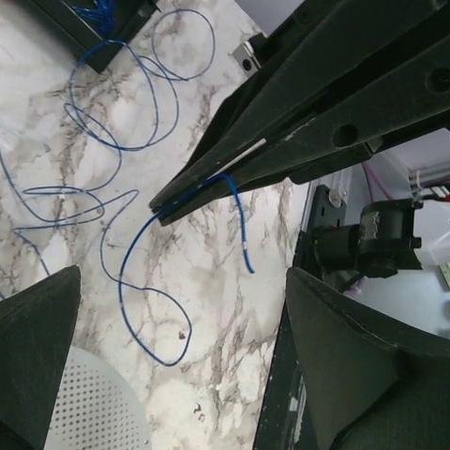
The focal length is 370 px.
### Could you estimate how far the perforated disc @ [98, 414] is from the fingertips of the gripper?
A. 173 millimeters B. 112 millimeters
A.

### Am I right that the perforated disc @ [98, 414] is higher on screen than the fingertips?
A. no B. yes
A.

